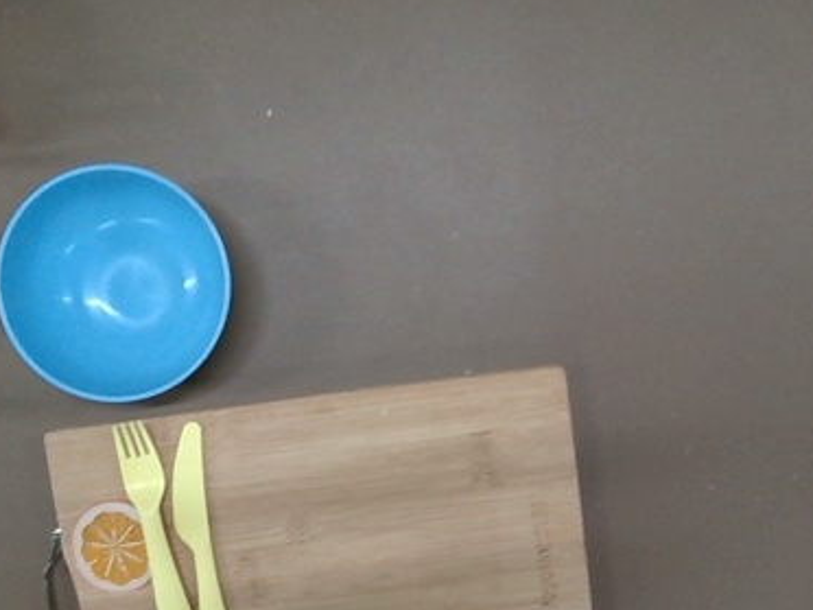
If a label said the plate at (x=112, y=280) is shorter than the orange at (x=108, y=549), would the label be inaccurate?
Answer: yes
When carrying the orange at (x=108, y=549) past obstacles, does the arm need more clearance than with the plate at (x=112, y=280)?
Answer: no
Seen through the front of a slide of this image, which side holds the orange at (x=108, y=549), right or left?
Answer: left
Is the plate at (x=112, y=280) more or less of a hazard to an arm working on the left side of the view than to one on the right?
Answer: more
